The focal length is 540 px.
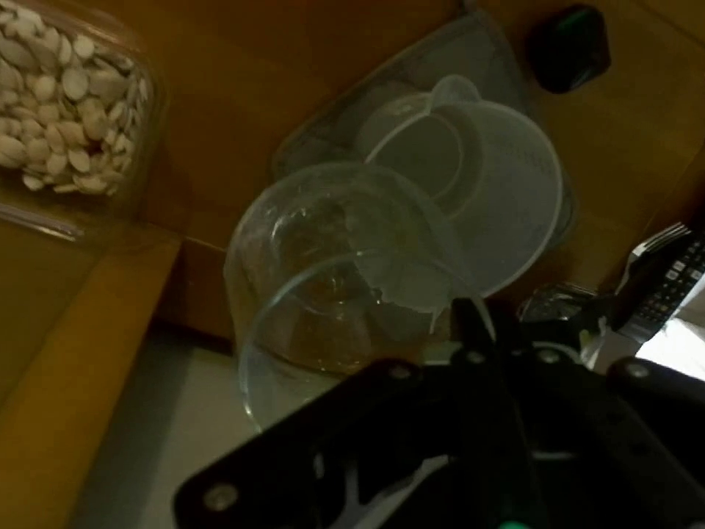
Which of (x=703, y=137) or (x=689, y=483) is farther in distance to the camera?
(x=703, y=137)

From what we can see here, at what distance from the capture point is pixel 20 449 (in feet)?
0.809

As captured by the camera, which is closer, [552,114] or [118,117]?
[118,117]

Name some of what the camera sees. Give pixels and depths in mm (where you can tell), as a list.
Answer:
- glass cup (308, 294)
- remote (692, 257): 471 mm
- pitcher (518, 184): 371 mm

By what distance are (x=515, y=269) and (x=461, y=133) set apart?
5.00 inches

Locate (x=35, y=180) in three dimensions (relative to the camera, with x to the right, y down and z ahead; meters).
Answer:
(-0.217, -0.058, 0.386)

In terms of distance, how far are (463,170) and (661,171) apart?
18.5 centimetres

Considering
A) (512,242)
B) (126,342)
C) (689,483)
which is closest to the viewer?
(689,483)

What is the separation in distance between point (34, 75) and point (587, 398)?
38.5 cm

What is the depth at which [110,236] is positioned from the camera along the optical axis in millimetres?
409

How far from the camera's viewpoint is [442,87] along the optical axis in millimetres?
288

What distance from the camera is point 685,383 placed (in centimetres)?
11.1

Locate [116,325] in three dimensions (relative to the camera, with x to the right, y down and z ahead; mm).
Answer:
(-142, 37, 336)

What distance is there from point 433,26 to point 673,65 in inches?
7.89

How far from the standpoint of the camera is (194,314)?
0.484m

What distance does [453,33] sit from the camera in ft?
1.283

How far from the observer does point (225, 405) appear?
0.465 metres

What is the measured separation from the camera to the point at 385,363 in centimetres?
12.2
